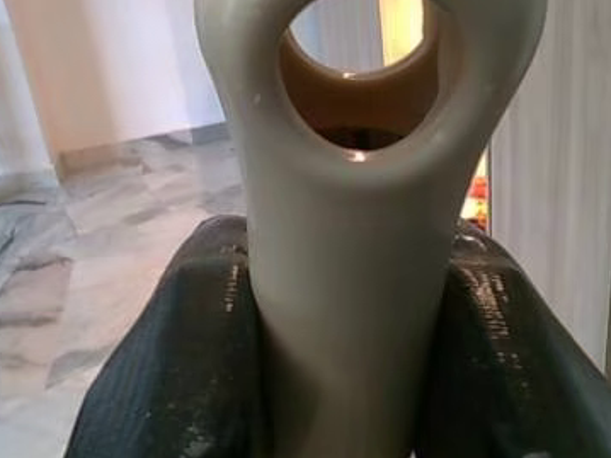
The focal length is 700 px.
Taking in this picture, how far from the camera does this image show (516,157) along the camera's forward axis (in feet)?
3.805

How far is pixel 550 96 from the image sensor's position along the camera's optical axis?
1.006 m

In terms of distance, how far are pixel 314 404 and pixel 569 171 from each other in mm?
1005

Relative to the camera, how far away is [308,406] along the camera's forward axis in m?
0.074

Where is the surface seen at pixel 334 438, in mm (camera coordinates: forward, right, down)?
(77, 3, 23)

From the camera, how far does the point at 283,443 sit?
78 mm

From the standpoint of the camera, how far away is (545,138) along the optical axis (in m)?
1.050

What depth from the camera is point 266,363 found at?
72mm

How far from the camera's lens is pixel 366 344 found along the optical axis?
0.228ft

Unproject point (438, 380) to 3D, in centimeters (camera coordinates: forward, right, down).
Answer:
(7.5, 1.4, 1.6)

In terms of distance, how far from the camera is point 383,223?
2.42 inches

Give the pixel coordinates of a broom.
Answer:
[368, 135]
